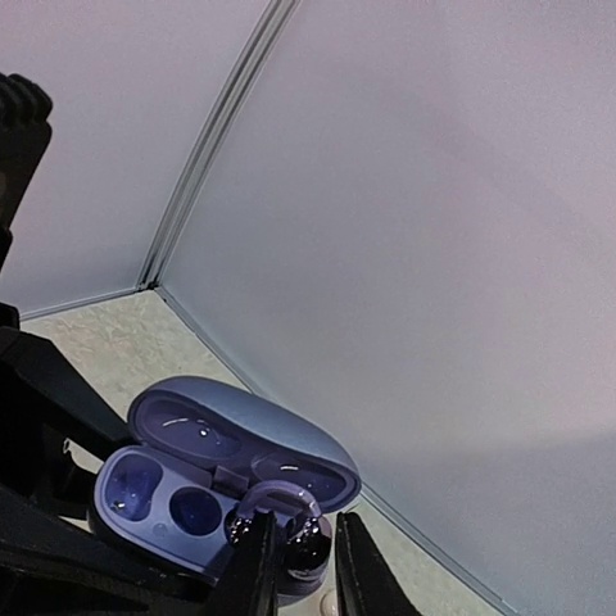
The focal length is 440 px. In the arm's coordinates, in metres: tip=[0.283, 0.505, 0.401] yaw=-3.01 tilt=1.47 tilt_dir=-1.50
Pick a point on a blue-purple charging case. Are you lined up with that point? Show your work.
Blue-purple charging case: at (213, 439)
Where the gripper would land if lowered vertically: (304, 532)
Error right in the picture ≈ -0.026 m
Error up in the picture ≈ 0.016 m
Picture right, in the arm's axes = (cos(yaw), sin(yaw)) = (cos(-3.01), sin(-3.01)) = (-0.991, -0.131)
Picture up, in the arm's axes = (-sin(yaw), cos(yaw)) = (0.131, -0.991)
Move = error right × picture right + error up × picture up = -0.026 × (-0.991, -0.131) + 0.016 × (0.131, -0.991) = (0.028, -0.012) m
Goal = tip + move = (0.283, 0.505) + (0.028, -0.012) = (0.311, 0.493) m
Distance to move = √(0.028² + (-0.012)²) = 0.030 m
Lined up (within 0.02 m)? 0.030 ≥ 0.02, so no
